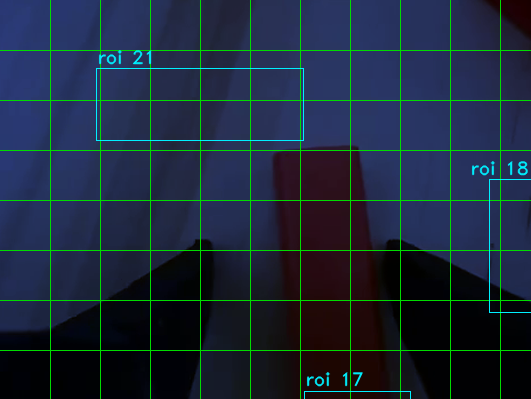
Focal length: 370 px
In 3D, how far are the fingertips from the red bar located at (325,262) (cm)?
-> 2.4 cm
